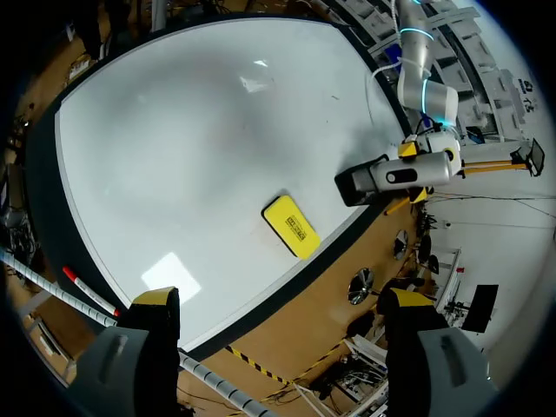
the yellow eraser @ (282,215) aperture needed (centimeters):
5.3
the yellow eraser @ (282,215) depth (from camera) (centimeters):
28.5
